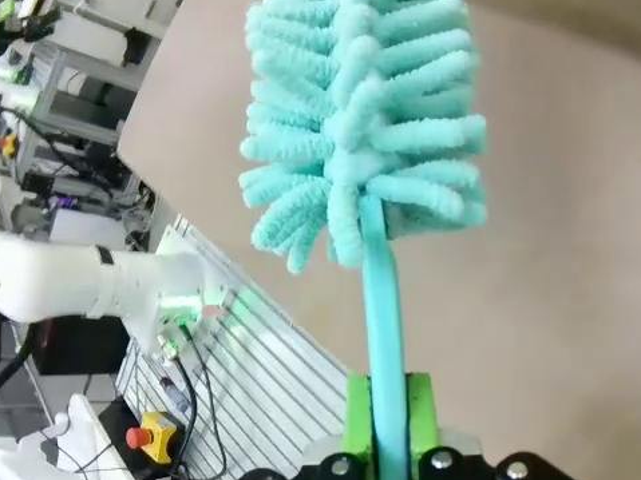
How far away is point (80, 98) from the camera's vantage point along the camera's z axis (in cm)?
217.7

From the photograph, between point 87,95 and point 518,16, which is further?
point 87,95

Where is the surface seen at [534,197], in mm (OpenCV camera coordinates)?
(175, -37, 374)

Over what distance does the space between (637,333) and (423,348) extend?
0.19m

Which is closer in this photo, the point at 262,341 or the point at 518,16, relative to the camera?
the point at 518,16

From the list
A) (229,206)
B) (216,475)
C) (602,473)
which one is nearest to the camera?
(602,473)

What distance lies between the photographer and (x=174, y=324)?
81.1 centimetres

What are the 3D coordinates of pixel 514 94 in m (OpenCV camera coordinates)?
(0.170, -0.131, 0.395)

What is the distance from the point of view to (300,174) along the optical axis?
0.15 m

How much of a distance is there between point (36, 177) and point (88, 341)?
79.1cm

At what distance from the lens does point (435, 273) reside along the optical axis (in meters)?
0.42

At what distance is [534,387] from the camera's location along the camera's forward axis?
0.35m

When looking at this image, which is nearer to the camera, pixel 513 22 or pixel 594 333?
pixel 594 333

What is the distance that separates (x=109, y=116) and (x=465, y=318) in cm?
227.4

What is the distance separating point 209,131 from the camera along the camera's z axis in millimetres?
674

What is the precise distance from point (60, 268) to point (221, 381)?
0.32m

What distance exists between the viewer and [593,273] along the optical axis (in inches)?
13.21

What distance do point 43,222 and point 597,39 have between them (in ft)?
7.59

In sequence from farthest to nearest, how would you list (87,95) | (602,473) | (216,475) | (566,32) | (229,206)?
(87,95) → (216,475) → (229,206) → (566,32) → (602,473)

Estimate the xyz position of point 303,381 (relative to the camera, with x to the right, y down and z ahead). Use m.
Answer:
(-0.024, 0.191, 0.640)

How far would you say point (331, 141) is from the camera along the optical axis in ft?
0.46

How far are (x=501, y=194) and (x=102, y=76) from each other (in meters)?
1.98

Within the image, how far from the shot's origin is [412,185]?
134mm
